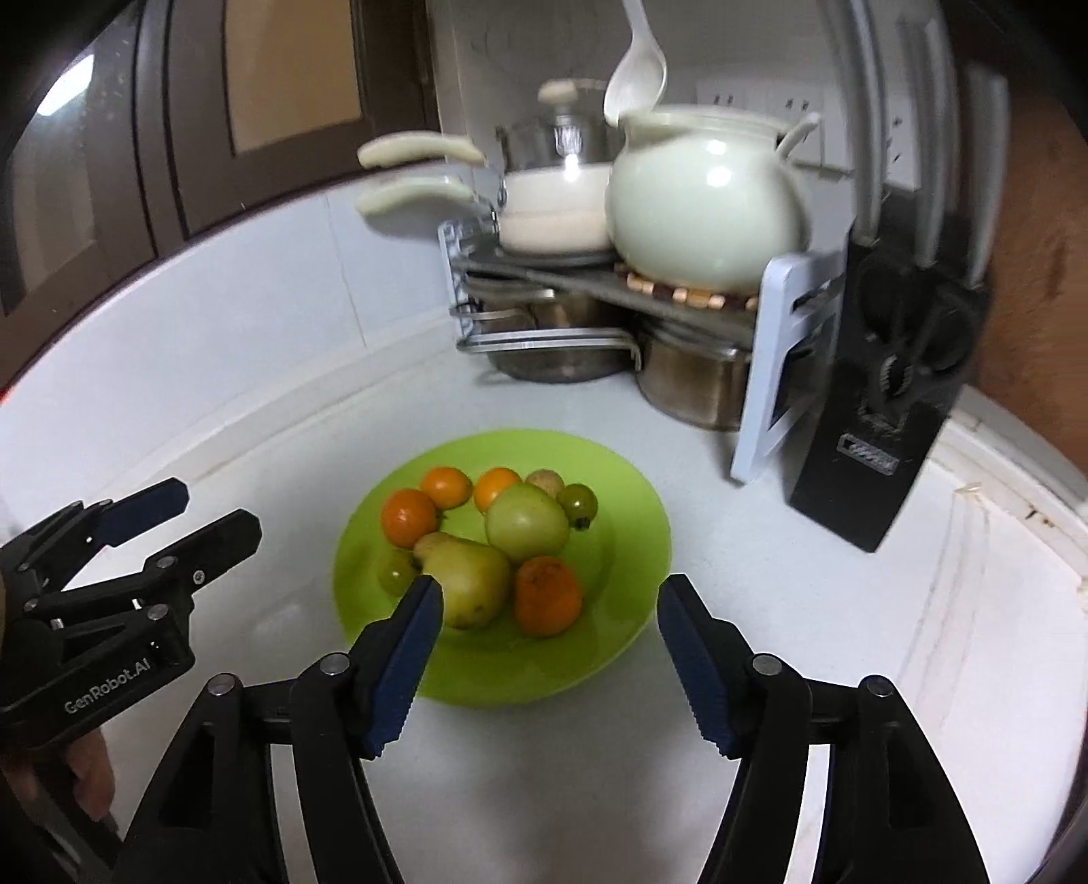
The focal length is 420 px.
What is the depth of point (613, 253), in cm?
33.4
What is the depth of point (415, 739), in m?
0.178
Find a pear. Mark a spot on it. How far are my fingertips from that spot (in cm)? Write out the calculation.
Where the fingertips would meet: at (553, 582), depth ~ 12.9 cm
Pear: at (470, 579), depth ~ 20.5 cm
Ahead = object depth - fingertip depth = 20.5 - 12.9 = 7.6 cm
Right of the fingertips ~ -4.2 cm
Down from the fingertips ~ 2.0 cm
Distance = sqrt(ahead**2 + right**2 + down**2) = sqrt(7.6**2 + (-4.2)**2 + 2.0**2) = 8.9 cm
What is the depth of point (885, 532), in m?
0.214
